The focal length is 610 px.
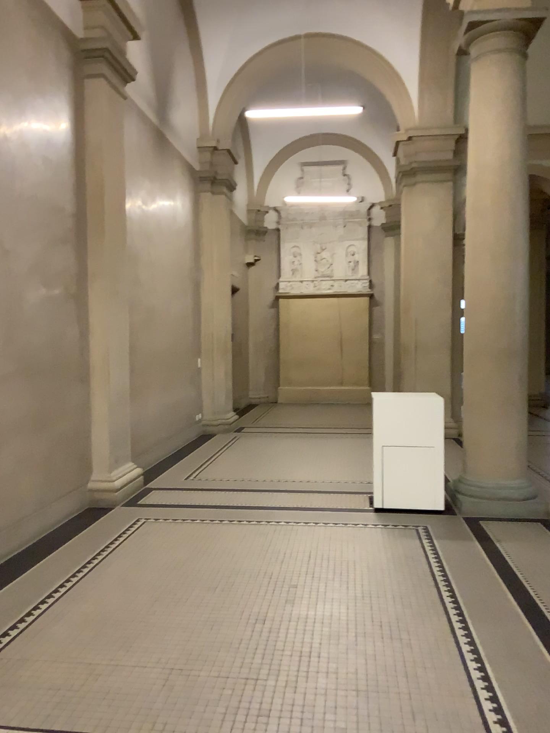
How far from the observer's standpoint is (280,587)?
3.67 meters

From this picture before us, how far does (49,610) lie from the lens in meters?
3.38

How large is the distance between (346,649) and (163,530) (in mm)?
2206

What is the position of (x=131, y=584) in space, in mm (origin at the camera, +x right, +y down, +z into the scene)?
(-884, 1346, 3715)

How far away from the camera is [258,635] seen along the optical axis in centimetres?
307

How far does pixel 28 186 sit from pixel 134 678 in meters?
3.52

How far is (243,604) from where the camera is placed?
3434 millimetres

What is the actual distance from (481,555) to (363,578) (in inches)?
35.3

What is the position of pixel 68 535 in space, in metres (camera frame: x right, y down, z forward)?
(-1.59, 1.31, 4.64)

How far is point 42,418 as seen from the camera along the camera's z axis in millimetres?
4754

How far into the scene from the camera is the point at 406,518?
5.00m

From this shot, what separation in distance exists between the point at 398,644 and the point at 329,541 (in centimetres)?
154

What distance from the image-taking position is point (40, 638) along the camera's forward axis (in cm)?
306

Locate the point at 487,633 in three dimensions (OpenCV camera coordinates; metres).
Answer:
(1.06, 1.35, 3.06)

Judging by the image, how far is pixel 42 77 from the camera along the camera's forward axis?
469 centimetres

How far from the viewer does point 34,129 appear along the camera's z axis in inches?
181
